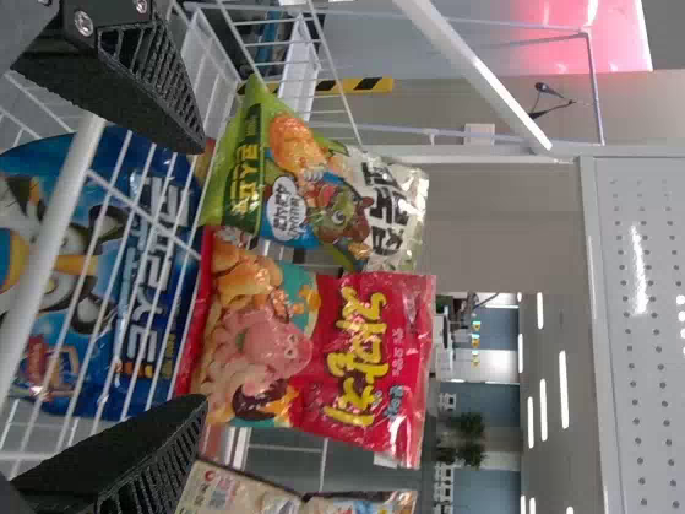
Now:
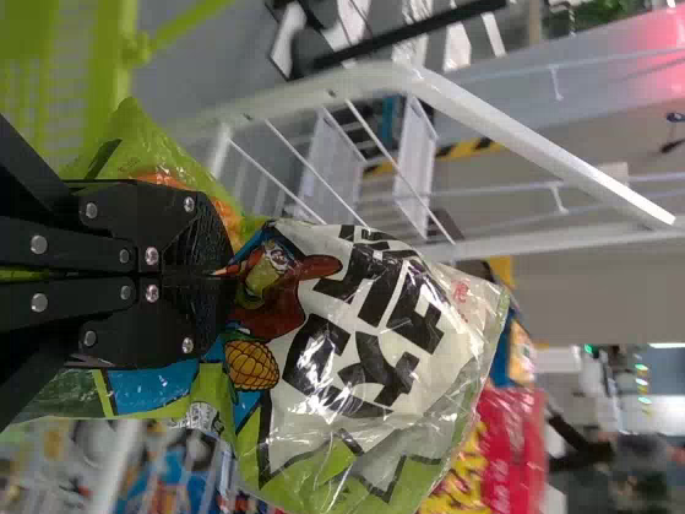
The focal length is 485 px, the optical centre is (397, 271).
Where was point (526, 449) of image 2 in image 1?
[418, 322]
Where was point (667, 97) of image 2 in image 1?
[532, 72]
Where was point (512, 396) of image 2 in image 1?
[409, 279]
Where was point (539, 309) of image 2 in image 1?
hidden
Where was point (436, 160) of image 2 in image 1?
[317, 91]
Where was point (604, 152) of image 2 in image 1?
[476, 112]
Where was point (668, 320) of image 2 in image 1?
[509, 272]
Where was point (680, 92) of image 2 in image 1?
[543, 70]
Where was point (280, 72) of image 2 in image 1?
out of view
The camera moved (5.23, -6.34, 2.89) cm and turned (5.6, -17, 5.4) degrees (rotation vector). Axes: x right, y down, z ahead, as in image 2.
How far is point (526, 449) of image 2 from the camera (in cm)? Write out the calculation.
Match in image 1: (418, 322)
Lens distortion: small
With the camera's turn undone = (418, 322) rotated by (-5.6, 17, -5.4) degrees = (578, 366)
Shift in y = 366 - 449 = -83 px
Pixels from centre = 366 - 271 = 95 px
Depth = (focal length * move down - pixels from centre * move ahead) / shift = (485 * (-6.34) - 95 * 2.89) / (-83) = (-3074.9 - 274.55) / (-83) = -3349.45 / (-83) = 40.4 cm
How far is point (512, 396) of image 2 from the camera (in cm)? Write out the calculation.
Match in image 1: (409, 279)
Lens distortion: small
With the camera's turn undone = (409, 279) rotated by (-5.6, 17, -5.4) degrees = (562, 320)
Shift in y = 320 - 396 = -76 px
Pixels from centre = 320 - 271 = 49 px
Depth = (focal length * move down - pixels from centre * move ahead) / shift = (485 * (-6.34) - 49 * 2.89) / (-76) = (-3074.9 - 141.61) / (-76) = -3216.51 / (-76) = 42.3 cm
